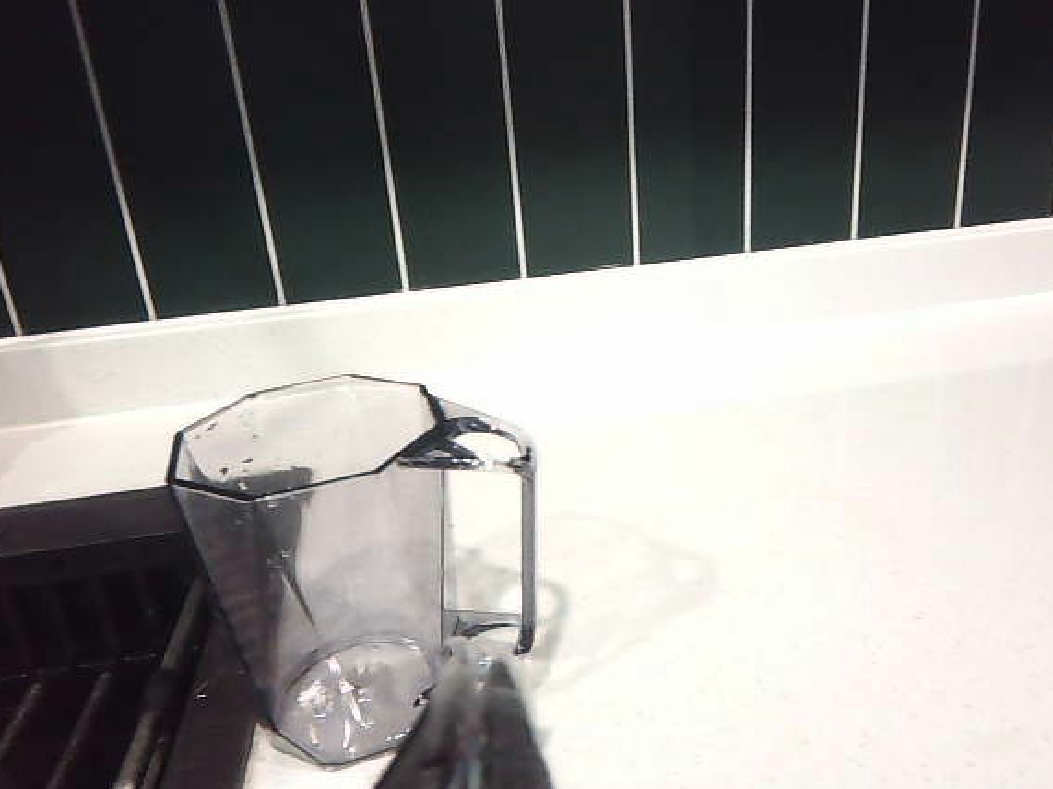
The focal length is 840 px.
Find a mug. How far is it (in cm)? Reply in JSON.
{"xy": [356, 555], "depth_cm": 23.4}
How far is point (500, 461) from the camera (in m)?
0.240
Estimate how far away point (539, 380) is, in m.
0.535
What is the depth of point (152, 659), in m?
0.406
